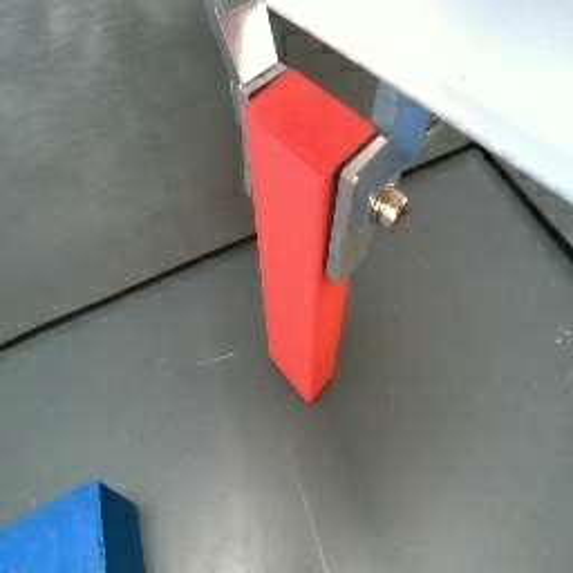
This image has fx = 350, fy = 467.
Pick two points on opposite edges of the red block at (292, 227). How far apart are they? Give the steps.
Actual size ≈ 14.1 cm
Opposite edges: (272, 357), (315, 85)
Apparent size = √((315 - 272)² + (357 - 85)²) = 275 px
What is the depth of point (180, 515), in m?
0.208
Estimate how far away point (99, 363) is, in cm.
25.4
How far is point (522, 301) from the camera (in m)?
0.263
